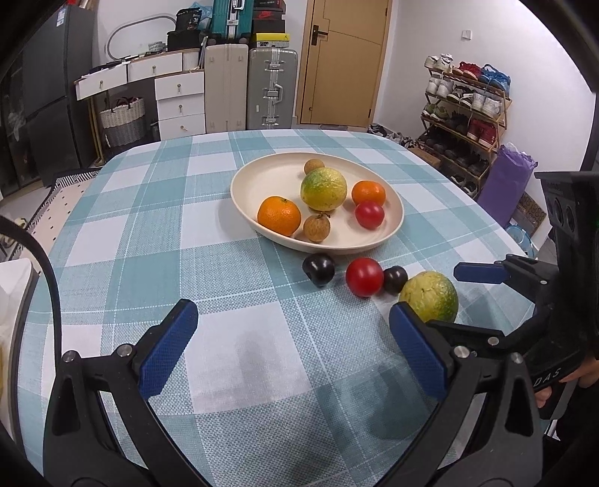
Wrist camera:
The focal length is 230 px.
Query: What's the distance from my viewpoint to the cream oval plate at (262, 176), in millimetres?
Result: Estimated at 365 millimetres.
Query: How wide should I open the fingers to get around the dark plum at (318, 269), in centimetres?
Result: Approximately 3.1 centimetres.
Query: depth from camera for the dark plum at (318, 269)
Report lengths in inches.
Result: It's roughly 8.7 inches from the lens.
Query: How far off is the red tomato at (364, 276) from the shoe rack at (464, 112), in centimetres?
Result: Close to 221.2 centimetres.
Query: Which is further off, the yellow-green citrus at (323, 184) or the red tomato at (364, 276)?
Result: The yellow-green citrus.
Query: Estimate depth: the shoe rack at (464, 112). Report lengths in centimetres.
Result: Roughly 141.4 centimetres.
